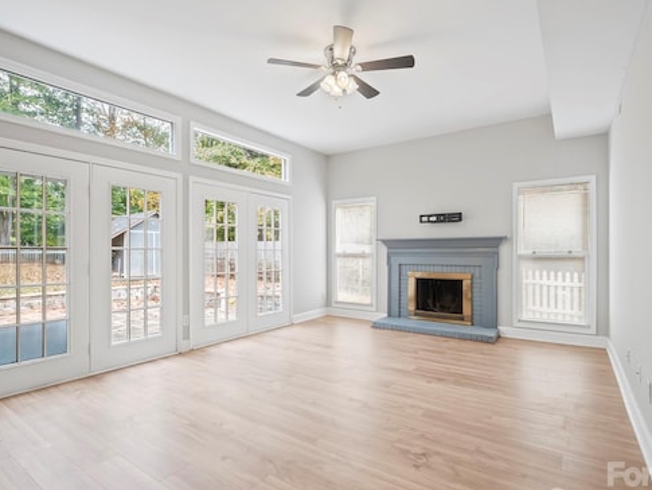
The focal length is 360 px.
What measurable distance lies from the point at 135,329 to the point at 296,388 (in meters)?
1.93

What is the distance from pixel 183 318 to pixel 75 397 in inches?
57.6

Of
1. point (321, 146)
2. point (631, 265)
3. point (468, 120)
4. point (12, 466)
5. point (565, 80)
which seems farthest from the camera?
point (321, 146)

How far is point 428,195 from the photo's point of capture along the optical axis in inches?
226

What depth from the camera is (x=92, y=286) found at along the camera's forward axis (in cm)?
344

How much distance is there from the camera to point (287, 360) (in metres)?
3.94

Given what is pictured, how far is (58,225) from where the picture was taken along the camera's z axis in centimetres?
325

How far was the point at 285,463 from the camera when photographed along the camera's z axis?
2.01 m

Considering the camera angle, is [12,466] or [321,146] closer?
[12,466]

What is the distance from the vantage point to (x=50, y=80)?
3.20m

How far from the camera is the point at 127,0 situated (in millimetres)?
2605

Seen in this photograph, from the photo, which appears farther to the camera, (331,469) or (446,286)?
(446,286)

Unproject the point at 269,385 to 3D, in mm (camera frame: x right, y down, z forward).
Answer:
(-506, 1249, 3191)

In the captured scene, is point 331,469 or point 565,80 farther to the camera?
point 565,80

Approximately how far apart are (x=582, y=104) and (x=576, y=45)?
4.06 ft

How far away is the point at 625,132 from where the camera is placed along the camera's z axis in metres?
3.05

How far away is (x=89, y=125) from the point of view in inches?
139

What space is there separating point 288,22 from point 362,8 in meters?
0.58

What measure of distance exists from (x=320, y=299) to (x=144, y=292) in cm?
332

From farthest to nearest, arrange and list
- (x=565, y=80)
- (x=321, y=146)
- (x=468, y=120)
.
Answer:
(x=321, y=146), (x=468, y=120), (x=565, y=80)

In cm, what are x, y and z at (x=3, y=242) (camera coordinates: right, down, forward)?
(-265, -1, 292)

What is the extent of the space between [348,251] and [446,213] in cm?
186

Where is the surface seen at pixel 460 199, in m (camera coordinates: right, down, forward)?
(1.97, -0.66, 5.46)
